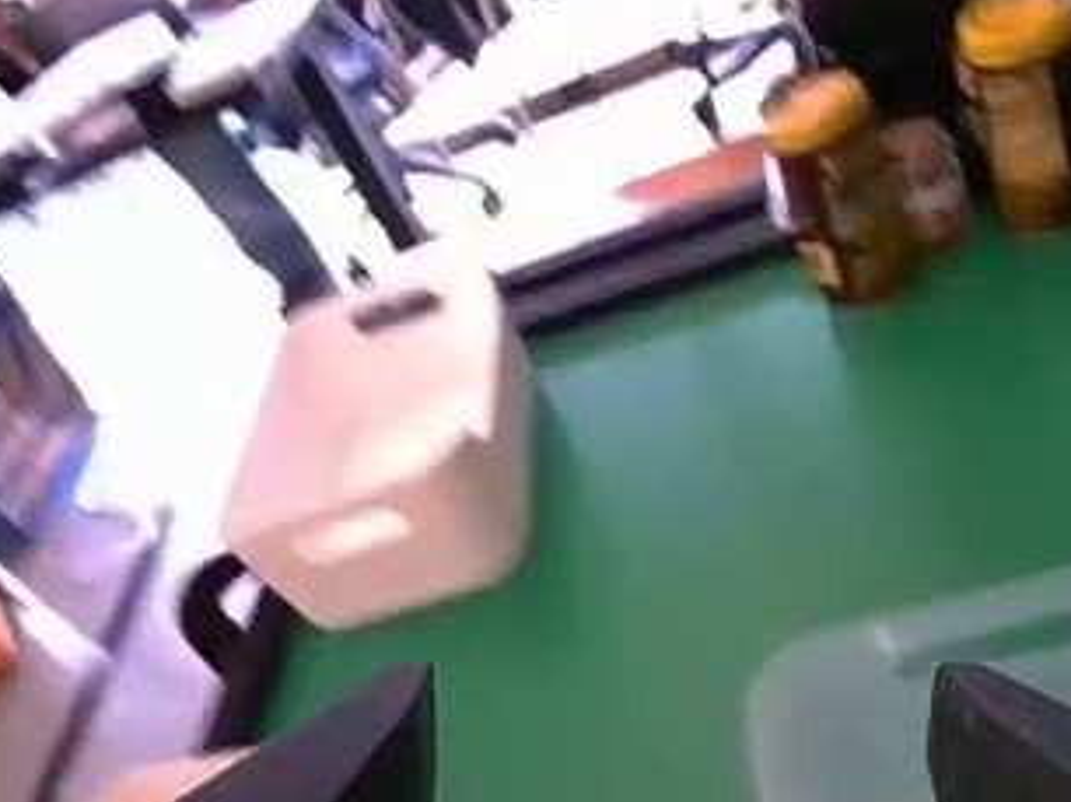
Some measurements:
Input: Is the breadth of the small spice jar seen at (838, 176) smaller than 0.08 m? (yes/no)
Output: Yes.
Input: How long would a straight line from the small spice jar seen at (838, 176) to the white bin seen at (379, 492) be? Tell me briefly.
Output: roughly 0.263 m
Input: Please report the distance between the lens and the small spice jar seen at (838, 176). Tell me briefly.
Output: 0.538 m or so.
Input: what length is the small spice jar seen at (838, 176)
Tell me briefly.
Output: Around 0.113 m, longest side.
